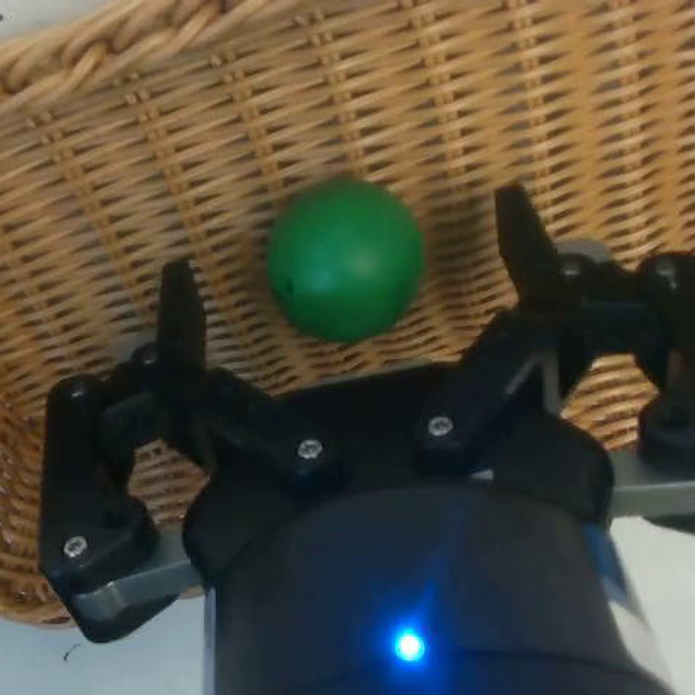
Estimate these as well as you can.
width check, the ball at (346, 257) vs 7 cm: is it wider
Answer:
no
Find the distance between the ball at (346, 257) and the camera.
Answer:
It's roughly 23.6 cm from the lens.
